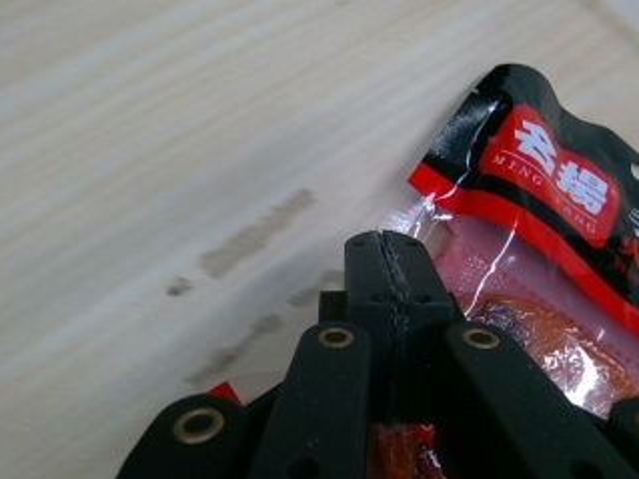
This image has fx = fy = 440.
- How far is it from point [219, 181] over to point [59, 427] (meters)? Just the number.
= 0.079
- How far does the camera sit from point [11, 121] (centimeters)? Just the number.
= 14.4
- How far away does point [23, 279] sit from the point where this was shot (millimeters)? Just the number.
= 127
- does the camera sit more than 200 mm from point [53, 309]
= nope
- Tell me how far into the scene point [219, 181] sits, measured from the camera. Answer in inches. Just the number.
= 5.4
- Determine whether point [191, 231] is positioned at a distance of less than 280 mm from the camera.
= yep
